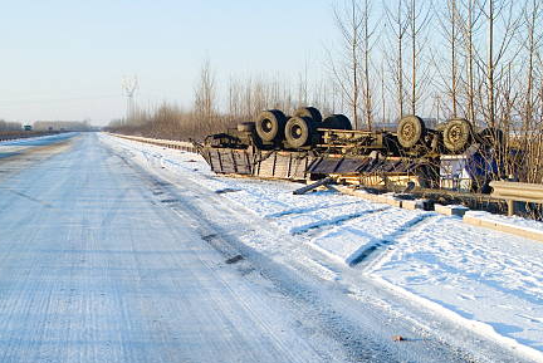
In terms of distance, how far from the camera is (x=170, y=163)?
92.5 ft

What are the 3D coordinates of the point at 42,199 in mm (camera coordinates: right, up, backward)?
(-5656, -435, -14000)

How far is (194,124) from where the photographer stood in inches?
2236

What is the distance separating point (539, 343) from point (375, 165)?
36.7 ft

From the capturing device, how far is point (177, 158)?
110 feet

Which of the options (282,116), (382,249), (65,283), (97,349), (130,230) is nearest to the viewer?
(97,349)

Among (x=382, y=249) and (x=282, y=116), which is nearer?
(x=382, y=249)

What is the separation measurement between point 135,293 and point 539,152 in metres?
9.05

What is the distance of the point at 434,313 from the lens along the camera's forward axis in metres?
5.45

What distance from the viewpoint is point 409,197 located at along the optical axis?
40.6 feet

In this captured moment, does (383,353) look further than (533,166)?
No

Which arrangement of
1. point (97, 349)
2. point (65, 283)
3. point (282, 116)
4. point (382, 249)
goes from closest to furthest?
point (97, 349), point (65, 283), point (382, 249), point (282, 116)

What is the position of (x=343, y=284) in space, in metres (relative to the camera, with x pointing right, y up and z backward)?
(0.79, -1.14, -6.44)

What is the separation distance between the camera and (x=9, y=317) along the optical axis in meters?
5.14

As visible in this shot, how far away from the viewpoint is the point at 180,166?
26447 mm

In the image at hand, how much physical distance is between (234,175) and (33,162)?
1541cm

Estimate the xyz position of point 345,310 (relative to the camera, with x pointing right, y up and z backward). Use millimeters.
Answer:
(691, -1221, -5502)

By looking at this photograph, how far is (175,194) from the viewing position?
15.7 meters

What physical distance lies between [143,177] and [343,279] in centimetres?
1572

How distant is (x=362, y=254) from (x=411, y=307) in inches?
89.7

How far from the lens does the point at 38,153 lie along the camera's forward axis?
42624 mm

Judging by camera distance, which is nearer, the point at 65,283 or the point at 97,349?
the point at 97,349

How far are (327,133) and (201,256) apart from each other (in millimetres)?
9825
